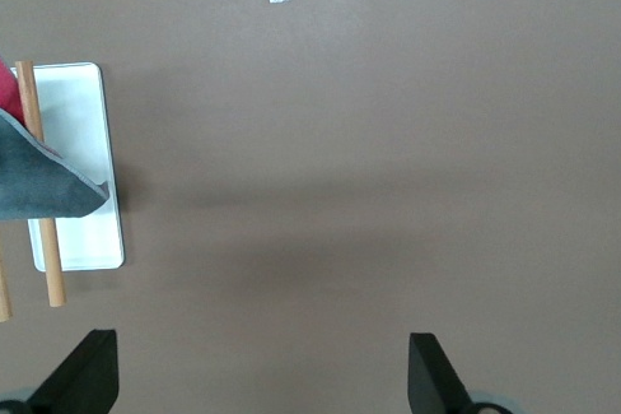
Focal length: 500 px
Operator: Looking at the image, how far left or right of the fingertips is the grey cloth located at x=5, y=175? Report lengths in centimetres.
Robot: 24.7 to the left
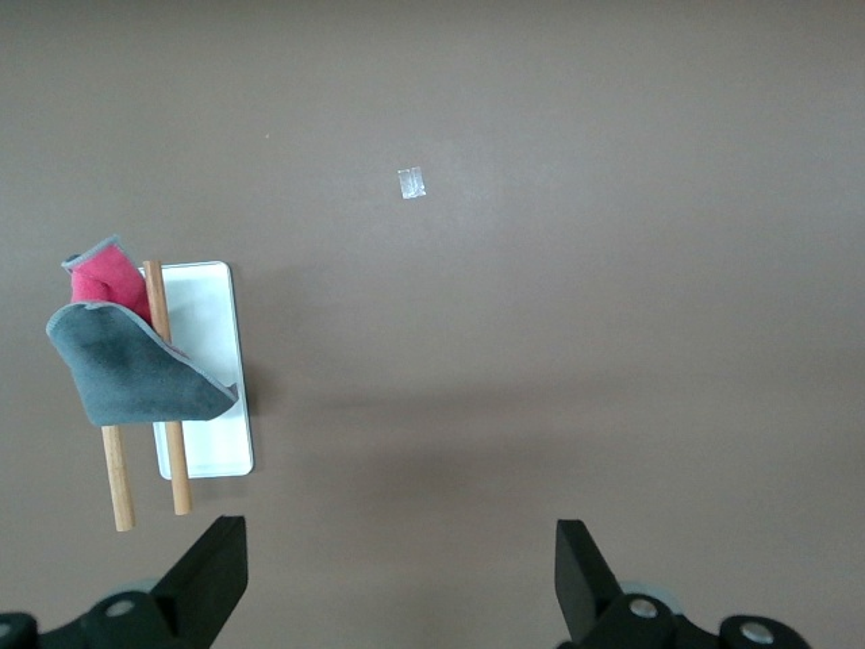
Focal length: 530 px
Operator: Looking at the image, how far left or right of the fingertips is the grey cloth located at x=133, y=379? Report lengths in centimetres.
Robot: 25.1 to the left
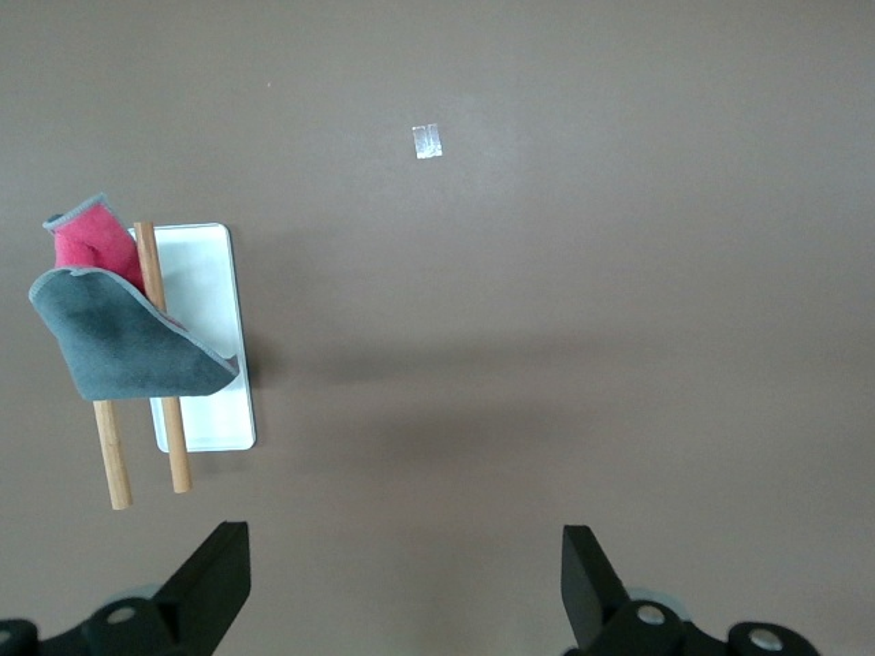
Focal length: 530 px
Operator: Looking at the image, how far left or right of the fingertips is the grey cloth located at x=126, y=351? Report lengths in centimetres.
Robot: 24.1 to the left
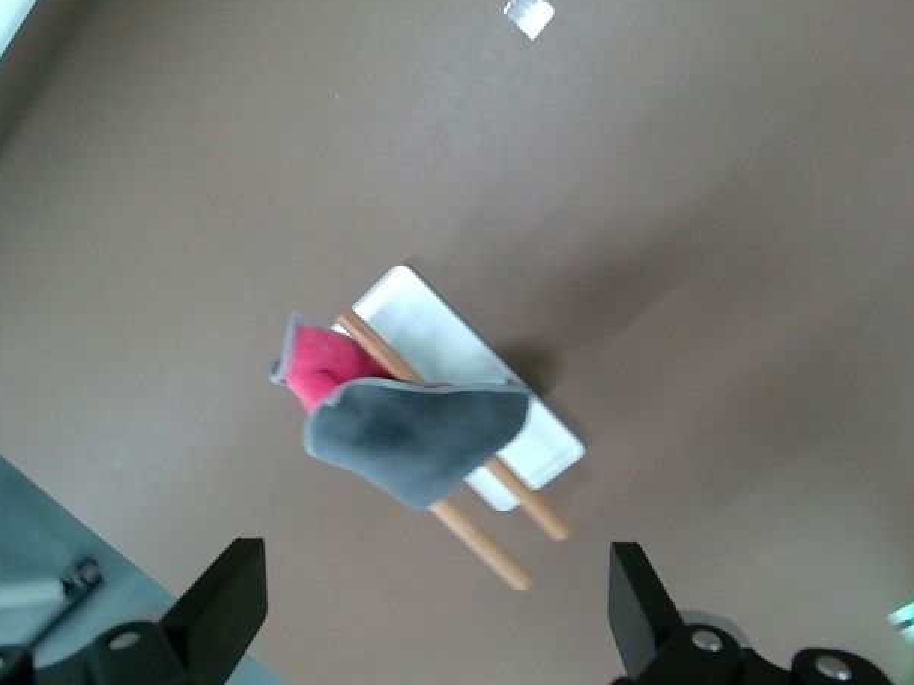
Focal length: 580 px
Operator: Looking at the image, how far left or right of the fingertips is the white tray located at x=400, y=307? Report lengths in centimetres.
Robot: 5.7 to the left
